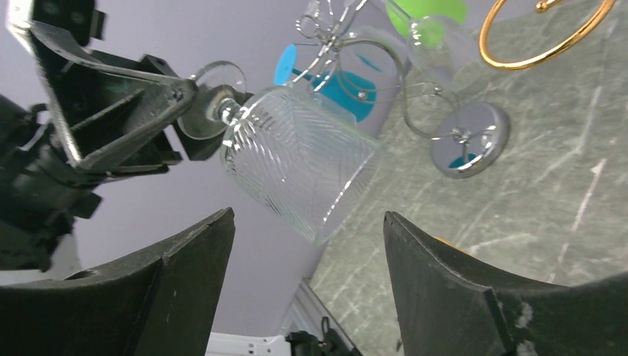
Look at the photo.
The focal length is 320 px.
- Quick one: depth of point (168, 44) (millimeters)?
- Roughly 654mm.
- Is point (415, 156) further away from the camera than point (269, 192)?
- Yes.
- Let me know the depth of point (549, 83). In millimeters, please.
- Roughly 499mm.
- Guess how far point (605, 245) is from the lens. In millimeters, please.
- Roughly 361mm.
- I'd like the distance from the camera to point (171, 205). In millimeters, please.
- Roughly 706mm.
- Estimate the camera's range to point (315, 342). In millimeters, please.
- Roughly 561mm.
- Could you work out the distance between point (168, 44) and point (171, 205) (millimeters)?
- Roughly 338mm.
